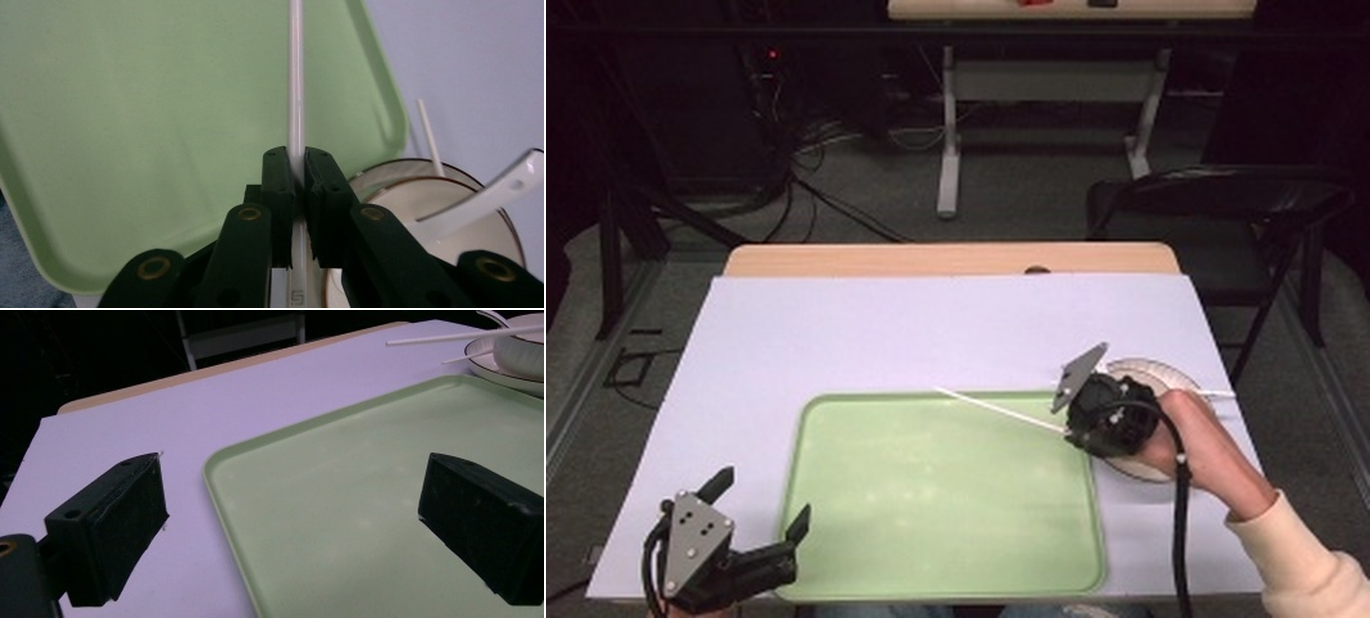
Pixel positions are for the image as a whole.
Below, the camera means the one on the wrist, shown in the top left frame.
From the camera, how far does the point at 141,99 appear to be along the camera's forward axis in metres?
0.189

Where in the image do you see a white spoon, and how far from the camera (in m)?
(493, 189), 0.143 m

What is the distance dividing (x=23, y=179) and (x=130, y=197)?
65 mm

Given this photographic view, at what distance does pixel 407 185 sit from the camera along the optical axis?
14.5 centimetres

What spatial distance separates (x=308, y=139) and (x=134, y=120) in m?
0.123

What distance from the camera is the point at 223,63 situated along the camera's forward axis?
0.200 meters

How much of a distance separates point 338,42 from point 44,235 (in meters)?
0.243

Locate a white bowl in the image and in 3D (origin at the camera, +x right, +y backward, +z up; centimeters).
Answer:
(412,197), at (7.7, -15.1, -2.4)

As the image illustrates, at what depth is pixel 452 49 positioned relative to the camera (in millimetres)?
238

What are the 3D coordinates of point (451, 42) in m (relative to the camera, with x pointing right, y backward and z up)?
(0.154, -0.238, 0.095)

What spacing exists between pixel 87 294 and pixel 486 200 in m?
0.238

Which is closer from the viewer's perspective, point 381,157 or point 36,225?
point 36,225

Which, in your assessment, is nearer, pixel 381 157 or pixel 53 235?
pixel 53 235

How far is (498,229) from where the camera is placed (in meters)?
0.153

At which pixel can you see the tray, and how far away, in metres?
(159, 116), 0.191 metres

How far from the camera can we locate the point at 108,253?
0.596ft

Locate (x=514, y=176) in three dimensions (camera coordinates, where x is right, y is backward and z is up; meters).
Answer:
(0.122, -0.140, -0.012)

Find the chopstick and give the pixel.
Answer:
(296, 97)

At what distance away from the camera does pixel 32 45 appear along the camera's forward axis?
0.591ft

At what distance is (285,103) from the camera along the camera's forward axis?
20.6 cm

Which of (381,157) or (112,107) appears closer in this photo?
(112,107)
